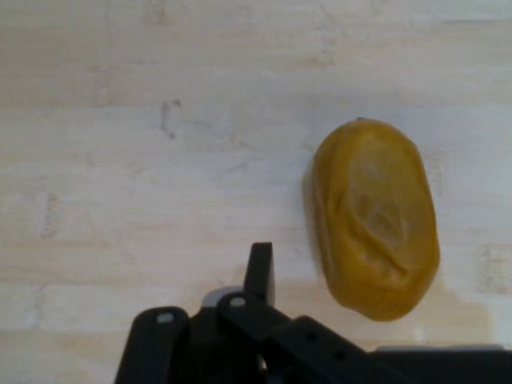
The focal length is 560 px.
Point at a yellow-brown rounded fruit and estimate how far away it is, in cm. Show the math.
Location: (374, 212)
Edge pixels: (361, 120), (388, 319)
Span in pixels = √((388 - 361)² + (319 - 120)²) = 201 px
Real span ≈ 9.2 cm
Depth = focal length · real span / span in pixels = 560 · 9.2 / 201 = 25.6 cm
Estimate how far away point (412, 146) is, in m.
0.266
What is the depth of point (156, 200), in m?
0.316
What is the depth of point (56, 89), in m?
0.336
